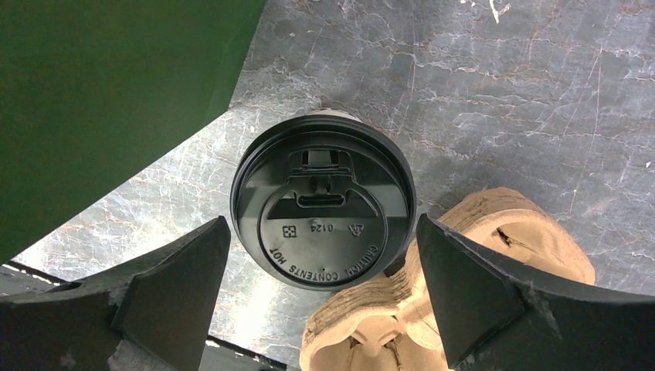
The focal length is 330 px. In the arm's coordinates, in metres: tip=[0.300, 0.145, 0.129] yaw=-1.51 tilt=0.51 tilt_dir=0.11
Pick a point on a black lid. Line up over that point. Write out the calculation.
Black lid: at (324, 199)
Going straight down, the gripper lands at: (322, 219)
Error right in the image ≈ 0.001 m
Error up in the image ≈ 0.011 m
Image right, in the arm's axes = (cos(yaw), sin(yaw)) = (cos(-1.51), sin(-1.51)) = (0.061, -0.998)
Image up, in the arm's axes = (-sin(yaw), cos(yaw)) = (0.998, 0.061)
Move = error right × image right + error up × image up = 0.001 × (0.061, -0.998) + 0.011 × (0.998, 0.061) = (0.011, 0.000) m
Goal = tip + move = (0.300, 0.145) + (0.011, 0.000) = (0.311, 0.145) m
Length of the move = √(0.011² + 0.000²) = 0.011 m
Already lined up (within 0.02 m)? 0.011 < 0.02, so yes
